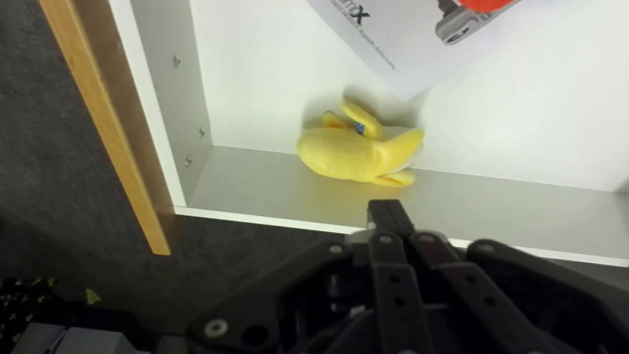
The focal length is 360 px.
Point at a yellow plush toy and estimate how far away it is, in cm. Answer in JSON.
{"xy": [344, 153], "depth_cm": 35.9}
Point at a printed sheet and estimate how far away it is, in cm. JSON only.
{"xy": [368, 34], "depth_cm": 30.8}
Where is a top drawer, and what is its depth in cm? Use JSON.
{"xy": [275, 221], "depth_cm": 36.6}
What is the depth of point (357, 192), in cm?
38.7
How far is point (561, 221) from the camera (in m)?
0.38
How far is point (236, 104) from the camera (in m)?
0.38
